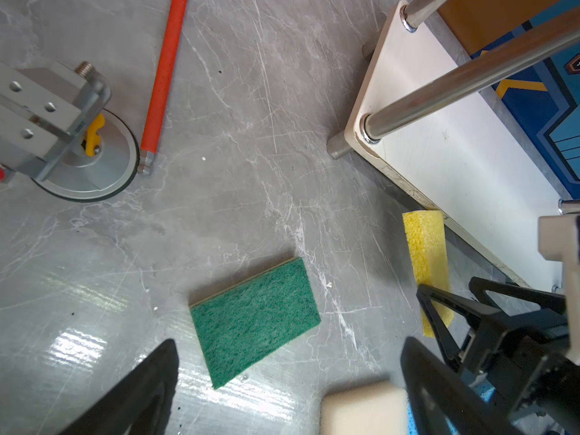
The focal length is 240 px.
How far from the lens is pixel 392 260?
13.11 inches

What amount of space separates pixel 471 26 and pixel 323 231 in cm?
52.3

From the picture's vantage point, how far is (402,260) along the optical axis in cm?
34.1

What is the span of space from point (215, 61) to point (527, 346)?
1.131 feet

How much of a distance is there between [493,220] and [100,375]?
467 mm

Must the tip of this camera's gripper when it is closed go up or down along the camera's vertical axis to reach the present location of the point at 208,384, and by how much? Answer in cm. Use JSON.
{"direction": "down", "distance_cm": 9.2}

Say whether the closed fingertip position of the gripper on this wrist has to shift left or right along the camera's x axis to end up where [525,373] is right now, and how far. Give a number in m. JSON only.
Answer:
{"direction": "right", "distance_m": 0.160}

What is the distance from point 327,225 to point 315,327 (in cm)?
10.9

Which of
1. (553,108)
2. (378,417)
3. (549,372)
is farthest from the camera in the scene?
(553,108)

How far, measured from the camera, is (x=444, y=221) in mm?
300

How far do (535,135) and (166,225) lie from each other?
845 mm

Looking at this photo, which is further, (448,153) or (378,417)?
(448,153)

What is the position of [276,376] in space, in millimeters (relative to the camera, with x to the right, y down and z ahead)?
(-14, 151, 250)

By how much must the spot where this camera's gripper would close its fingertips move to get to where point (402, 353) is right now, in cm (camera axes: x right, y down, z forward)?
(4.5, 0.2, 0.2)

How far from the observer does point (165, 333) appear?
0.689 feet

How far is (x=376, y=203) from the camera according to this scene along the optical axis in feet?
1.08

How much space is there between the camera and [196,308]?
20.5 centimetres

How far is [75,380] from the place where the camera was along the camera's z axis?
18.3 centimetres

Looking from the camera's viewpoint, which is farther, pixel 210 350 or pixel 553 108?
pixel 553 108

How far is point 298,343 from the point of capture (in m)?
0.26

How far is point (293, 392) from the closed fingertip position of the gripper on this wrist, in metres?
0.20

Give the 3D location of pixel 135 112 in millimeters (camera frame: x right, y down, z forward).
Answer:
(-134, -85, 211)

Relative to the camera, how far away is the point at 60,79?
130mm

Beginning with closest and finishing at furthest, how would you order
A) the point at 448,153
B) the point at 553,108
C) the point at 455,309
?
the point at 455,309
the point at 448,153
the point at 553,108

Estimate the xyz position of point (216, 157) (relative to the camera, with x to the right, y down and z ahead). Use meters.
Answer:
(-0.072, -0.055, 0.239)

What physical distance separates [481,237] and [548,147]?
542 mm

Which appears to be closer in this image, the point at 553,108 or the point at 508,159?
the point at 508,159
